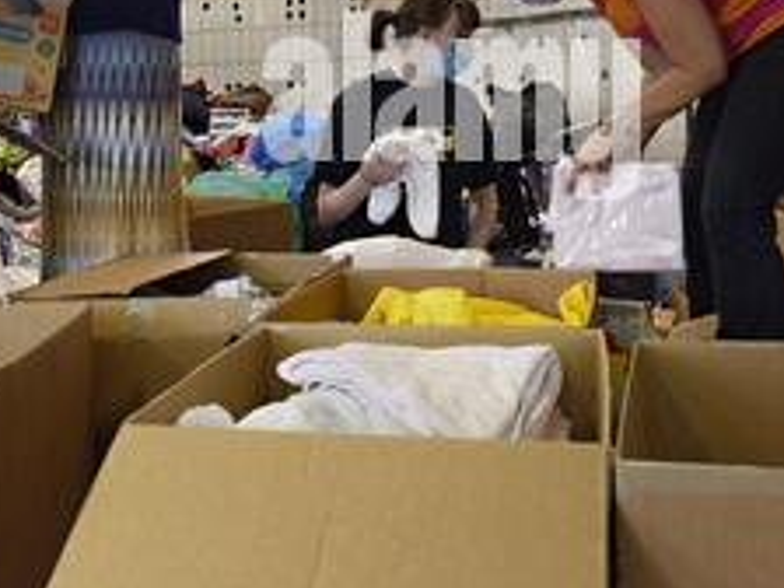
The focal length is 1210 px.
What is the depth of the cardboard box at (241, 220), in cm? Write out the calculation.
Edge pixels: (186, 223), (296, 227)
Actual span: about 21.9 cm
Span in the image = sqrt((296 - 186)^2 + (227 - 223)^2) = 110 px
Distance = focal length * actual span / span in the image = 1210 * 21.9 / 110 = 240.9 cm
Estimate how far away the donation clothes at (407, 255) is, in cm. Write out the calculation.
Edge pixels: (324, 254), (488, 254)
Actual span: about 27.7 cm
Span in the image = 488 - 324 = 164 px
Distance = focal length * actual span / span in the image = 1210 * 27.7 / 164 = 204.4 cm
